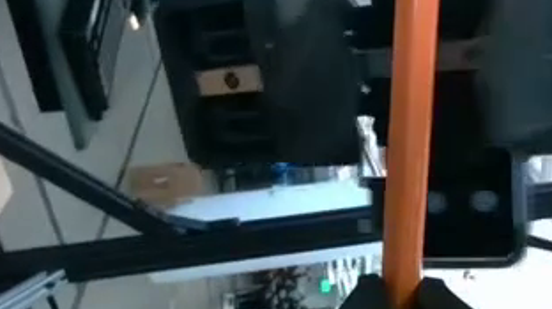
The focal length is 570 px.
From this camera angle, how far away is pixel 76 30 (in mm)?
859

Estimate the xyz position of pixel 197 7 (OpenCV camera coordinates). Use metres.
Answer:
(-0.024, -0.046, 0.192)

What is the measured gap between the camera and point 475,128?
187 millimetres

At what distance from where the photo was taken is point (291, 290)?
18.321 feet

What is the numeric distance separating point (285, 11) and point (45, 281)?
53.5 cm

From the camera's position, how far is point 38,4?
2.698 ft

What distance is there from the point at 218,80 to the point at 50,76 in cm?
73.0

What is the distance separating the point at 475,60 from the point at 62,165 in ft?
1.611

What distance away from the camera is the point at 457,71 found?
0.572ft

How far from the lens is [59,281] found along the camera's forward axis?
629 mm

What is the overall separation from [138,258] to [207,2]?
1.583 feet

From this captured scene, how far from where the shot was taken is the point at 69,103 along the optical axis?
0.887 metres

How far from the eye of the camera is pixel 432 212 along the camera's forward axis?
20.3cm

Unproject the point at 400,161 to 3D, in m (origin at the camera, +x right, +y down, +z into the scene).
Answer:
(0.021, 0.001, 0.094)

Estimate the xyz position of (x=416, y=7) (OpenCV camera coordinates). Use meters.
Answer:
(0.022, -0.023, 0.091)

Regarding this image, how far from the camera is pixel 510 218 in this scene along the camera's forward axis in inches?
7.59
